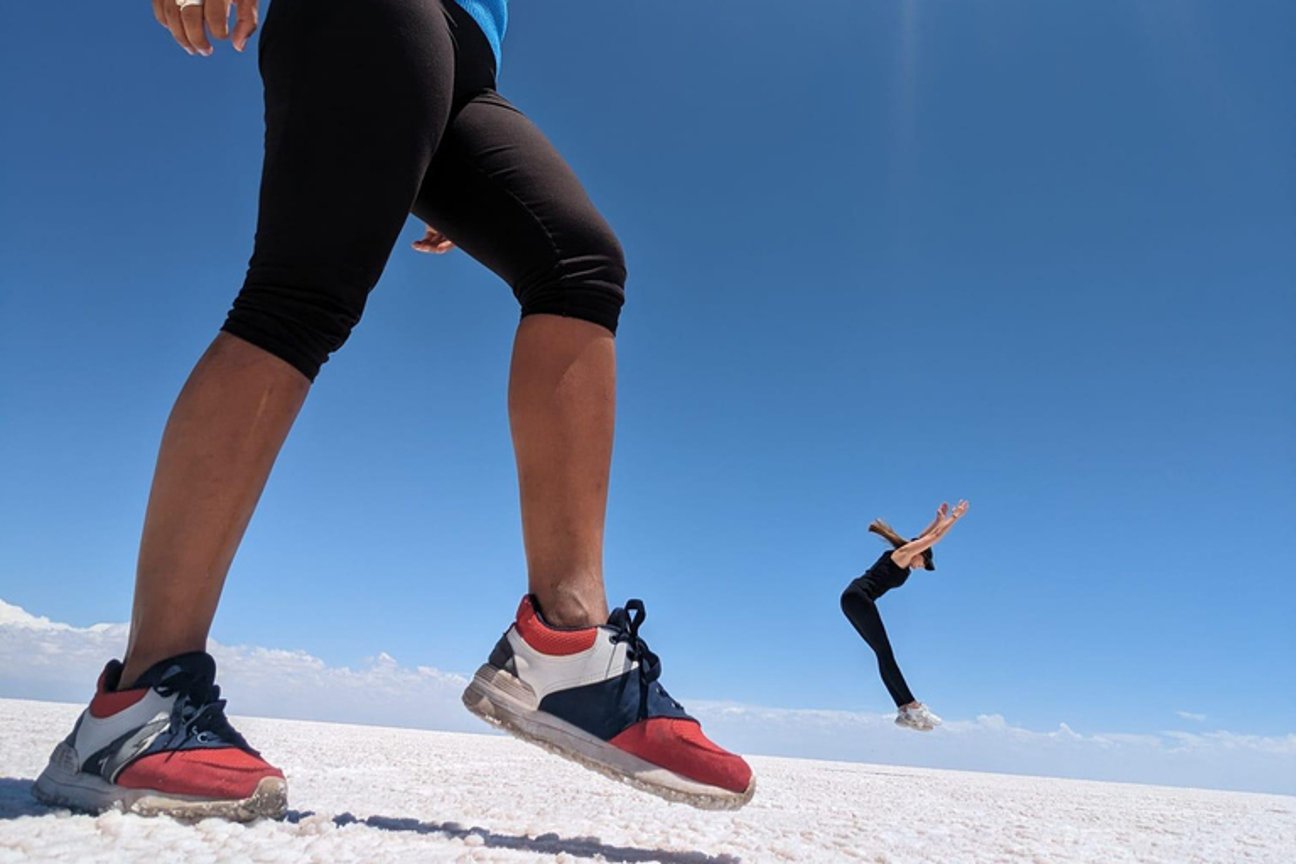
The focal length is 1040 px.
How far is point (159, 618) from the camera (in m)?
0.804
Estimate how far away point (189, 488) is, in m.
0.808
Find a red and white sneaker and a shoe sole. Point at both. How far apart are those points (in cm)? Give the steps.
Red and white sneaker: at (603, 709), depth ≈ 85.3 cm
Shoe sole: at (586, 748), depth ≈ 85.1 cm
Gap in the image plane ≈ 3.4 cm
Depth gap = 85.3 − 85.1 = 0.2 cm
Distance = √(gap in the image plane² + depth gap²) = √(3.4² + 0.2²) = 3.4 cm
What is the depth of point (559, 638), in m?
0.869
